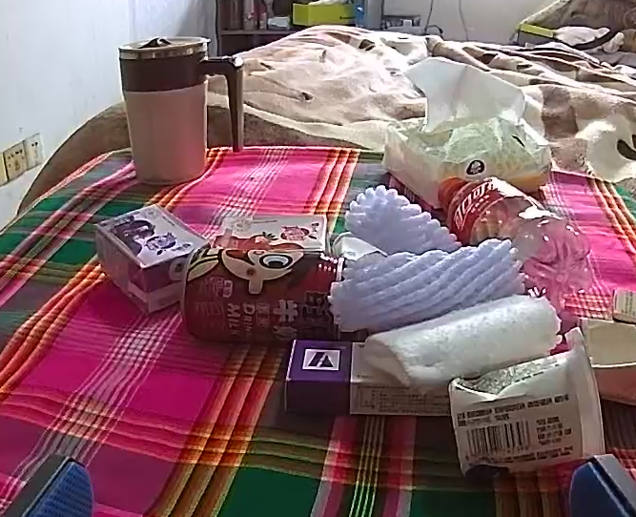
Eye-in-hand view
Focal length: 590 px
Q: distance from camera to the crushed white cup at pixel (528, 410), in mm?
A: It's about 212 millimeters away.
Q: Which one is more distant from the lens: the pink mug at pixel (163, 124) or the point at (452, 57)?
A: Farther: the point at (452, 57)
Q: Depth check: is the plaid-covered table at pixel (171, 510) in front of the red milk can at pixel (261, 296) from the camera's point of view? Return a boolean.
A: True
